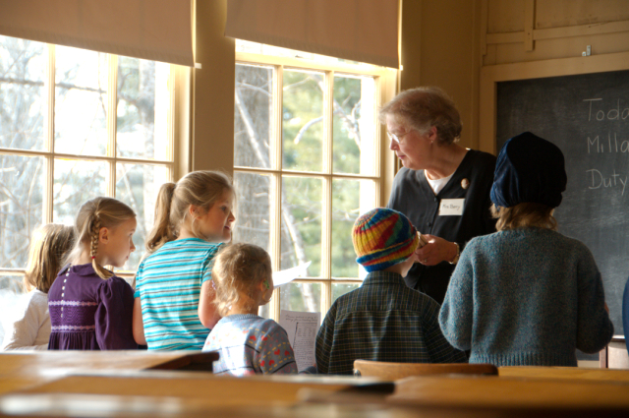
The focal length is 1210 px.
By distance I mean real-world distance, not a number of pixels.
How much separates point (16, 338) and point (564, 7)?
441cm

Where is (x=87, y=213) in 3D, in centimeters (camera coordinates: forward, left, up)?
(459, 86, -2)

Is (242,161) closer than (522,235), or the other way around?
(522,235)

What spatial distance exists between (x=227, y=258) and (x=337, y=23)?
339 centimetres

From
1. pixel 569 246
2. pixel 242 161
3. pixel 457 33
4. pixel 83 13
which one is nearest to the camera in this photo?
pixel 569 246

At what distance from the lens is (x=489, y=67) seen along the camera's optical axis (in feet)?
26.0

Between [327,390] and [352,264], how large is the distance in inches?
252

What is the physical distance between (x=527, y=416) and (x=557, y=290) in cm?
234

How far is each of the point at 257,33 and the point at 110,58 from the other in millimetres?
804

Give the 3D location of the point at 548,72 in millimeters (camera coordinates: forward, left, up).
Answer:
(7547, -1464, 853)

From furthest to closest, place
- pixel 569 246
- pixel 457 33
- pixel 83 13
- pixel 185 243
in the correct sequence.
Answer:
pixel 457 33 > pixel 83 13 > pixel 185 243 > pixel 569 246

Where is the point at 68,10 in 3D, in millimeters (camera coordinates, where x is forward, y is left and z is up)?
(5148, 1049, 846)

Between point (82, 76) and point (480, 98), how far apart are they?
3155 millimetres

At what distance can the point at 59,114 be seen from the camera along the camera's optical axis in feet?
18.3

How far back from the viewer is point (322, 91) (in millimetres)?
7168

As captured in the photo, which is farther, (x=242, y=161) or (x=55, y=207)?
(x=242, y=161)

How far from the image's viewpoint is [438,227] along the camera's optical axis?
4777mm

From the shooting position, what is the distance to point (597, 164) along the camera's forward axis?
7.20 m

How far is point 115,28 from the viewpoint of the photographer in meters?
5.41

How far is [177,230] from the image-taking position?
4.34 m

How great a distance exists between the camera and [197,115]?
6027 mm

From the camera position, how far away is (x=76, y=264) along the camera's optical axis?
4.48 m

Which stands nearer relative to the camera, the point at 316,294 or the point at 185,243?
the point at 185,243
